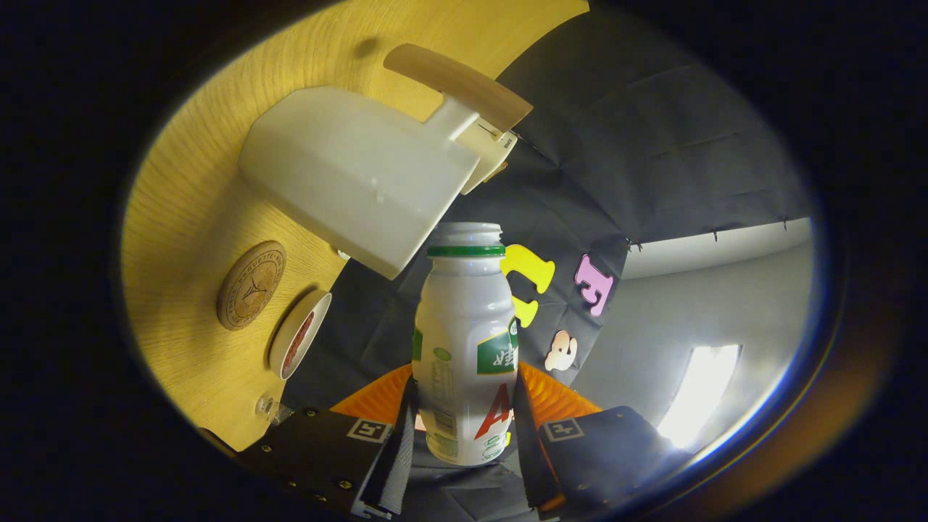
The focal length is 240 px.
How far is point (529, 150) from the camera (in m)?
1.220
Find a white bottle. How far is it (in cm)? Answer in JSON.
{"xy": [464, 348], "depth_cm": 9.8}
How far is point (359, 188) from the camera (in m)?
0.081
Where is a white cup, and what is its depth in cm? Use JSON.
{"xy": [349, 174], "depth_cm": 7.7}
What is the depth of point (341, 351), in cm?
69.9
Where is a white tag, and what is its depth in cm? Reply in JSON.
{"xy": [493, 149], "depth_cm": 47.8}
